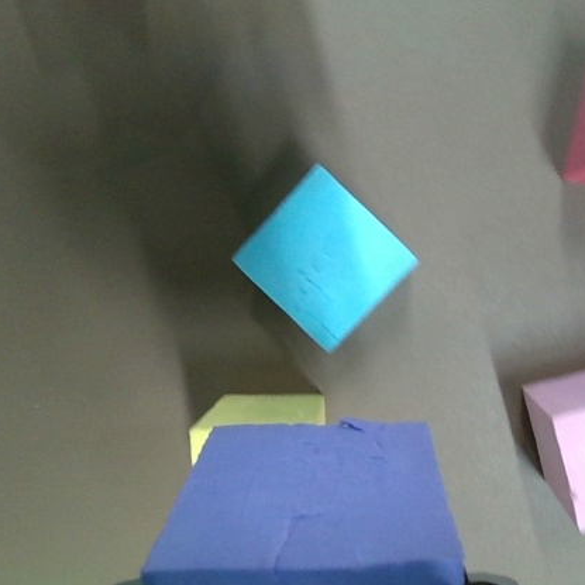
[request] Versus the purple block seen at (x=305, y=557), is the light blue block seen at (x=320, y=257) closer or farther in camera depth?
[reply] farther
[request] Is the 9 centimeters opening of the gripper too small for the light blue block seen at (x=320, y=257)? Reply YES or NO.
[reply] NO
